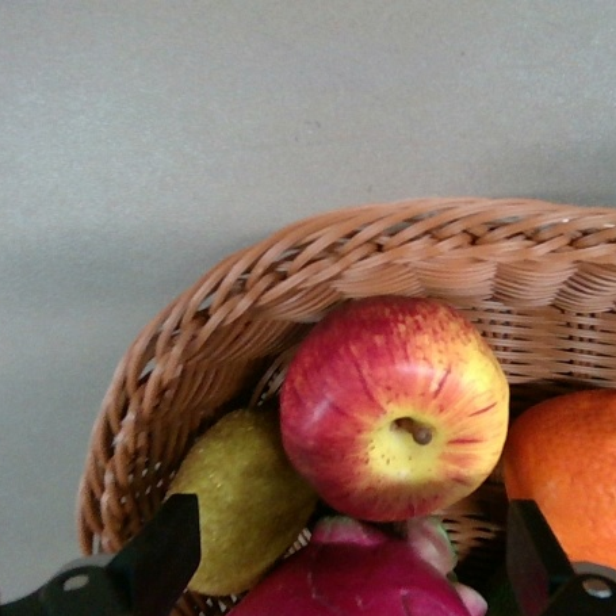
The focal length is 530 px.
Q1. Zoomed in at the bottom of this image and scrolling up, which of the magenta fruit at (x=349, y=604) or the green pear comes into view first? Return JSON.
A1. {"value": "the magenta fruit"}

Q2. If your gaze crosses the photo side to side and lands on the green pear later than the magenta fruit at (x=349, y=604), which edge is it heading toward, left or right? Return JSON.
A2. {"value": "left"}

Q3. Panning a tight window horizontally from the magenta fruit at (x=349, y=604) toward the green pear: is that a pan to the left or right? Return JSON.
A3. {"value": "left"}

